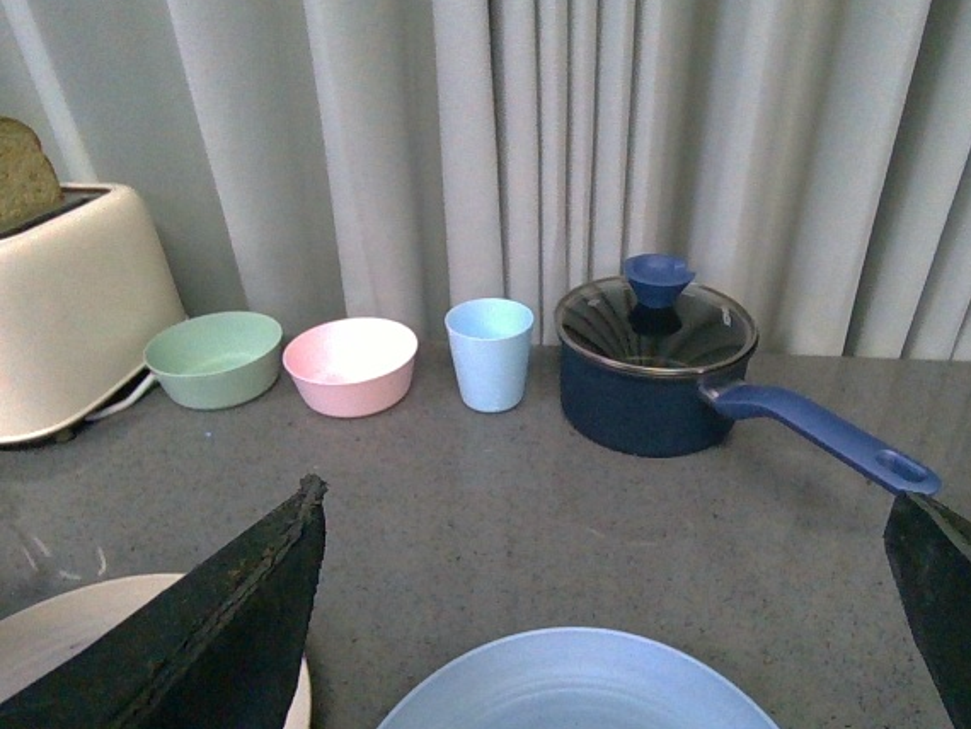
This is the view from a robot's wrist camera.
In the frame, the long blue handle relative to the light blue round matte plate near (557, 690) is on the right.
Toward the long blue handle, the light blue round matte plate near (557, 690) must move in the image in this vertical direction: up.
